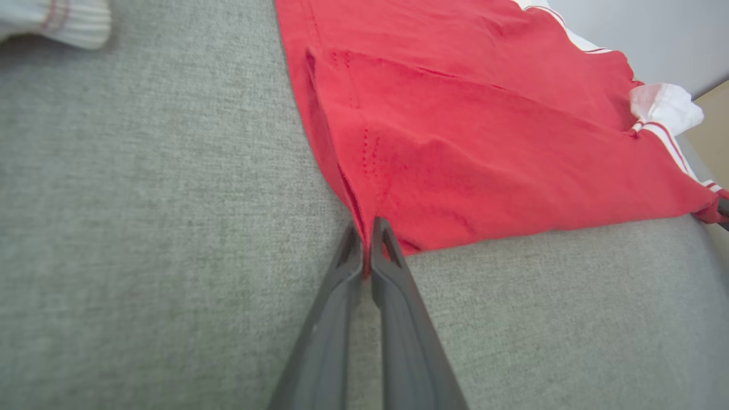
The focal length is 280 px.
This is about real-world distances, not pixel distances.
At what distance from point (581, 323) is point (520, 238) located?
0.051 m

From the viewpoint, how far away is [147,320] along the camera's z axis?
65 mm

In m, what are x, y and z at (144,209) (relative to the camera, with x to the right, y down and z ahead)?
(-0.060, -0.002, 0.072)

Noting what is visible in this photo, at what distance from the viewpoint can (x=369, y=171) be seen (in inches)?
4.19

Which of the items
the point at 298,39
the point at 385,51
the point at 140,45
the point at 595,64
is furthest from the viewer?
the point at 595,64

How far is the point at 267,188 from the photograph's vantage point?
0.290ft

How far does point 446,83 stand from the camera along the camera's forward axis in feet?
0.476

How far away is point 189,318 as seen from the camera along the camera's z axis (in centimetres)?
6.9

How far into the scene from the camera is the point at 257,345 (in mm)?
74

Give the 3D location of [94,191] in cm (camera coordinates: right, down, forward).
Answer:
(-7.1, -0.7, 6.8)

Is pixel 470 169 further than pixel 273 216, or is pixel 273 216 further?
pixel 470 169

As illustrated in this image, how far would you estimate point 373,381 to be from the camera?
0.084 metres

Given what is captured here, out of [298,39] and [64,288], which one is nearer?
[64,288]

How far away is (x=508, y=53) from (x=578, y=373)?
0.682 ft

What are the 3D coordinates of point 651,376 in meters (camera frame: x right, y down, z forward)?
(0.160, 0.090, 0.145)

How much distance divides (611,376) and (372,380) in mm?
130

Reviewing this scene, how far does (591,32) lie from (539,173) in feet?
2.020

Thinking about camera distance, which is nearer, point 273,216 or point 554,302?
point 273,216

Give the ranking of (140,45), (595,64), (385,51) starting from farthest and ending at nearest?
(595,64)
(385,51)
(140,45)

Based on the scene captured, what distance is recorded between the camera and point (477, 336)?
0.342ft

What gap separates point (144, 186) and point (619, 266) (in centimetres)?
23.5

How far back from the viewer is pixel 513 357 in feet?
0.354

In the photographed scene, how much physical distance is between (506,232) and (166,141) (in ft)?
0.449
